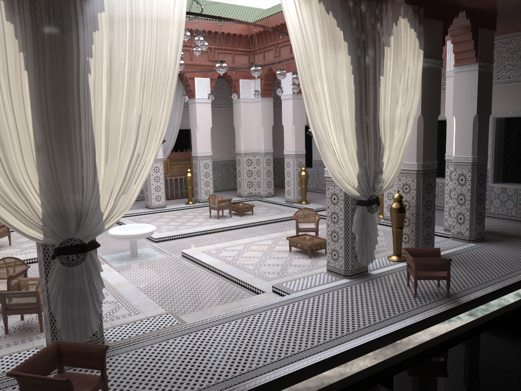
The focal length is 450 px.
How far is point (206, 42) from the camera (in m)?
3.981
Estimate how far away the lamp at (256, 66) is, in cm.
313.5
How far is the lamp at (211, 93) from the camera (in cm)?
540.8
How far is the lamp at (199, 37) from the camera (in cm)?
379.7
